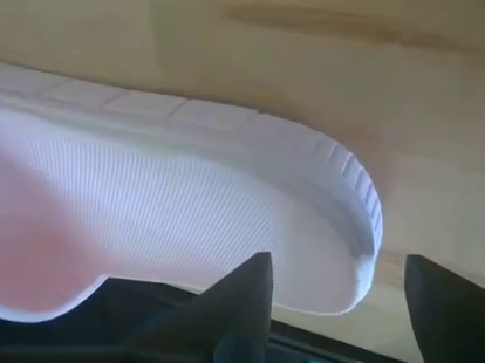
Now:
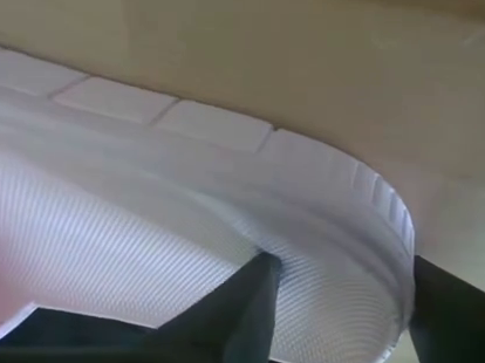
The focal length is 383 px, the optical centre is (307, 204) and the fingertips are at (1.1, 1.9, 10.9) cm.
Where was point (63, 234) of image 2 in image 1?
[126, 216]
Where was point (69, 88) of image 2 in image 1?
[114, 99]
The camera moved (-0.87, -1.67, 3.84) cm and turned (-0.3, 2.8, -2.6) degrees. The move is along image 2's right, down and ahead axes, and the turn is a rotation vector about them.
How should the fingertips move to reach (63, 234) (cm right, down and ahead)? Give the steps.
Same point in image 1: (126, 216)
Lens distortion: small
With the camera's turn undone = (126, 216) rotated by (0.3, -2.8, 2.6) degrees = (102, 205)
Disparity in x = 102 - 63 = 39 px
Pixels from centre = 102 - 307 = -205 px
Depth = (focal length * move right - pixels from centre * move ahead) / disparity = (383 * (-0.87) - (-205) * 3.84) / 39 = (-333.21 - (-787.2)) / 39 = 453.99 / 39 = 11.6 cm
Right of the camera = (x - centre x) * depth / focal length = (63 - 307) * 11.6 / 383 = -7.4 cm
Down from the camera = (y - centre y) * depth / focal length = (234 - 204) * 11.6 / 383 = 0.9 cm
Offset = (right, down, depth) - fingertips = (-7.4, 0.9, 11.6) - (1.1, 1.9, 10.9) = (-8.5, -1.0, 0.7) cm
Would the fingertips close on that exact spot? no
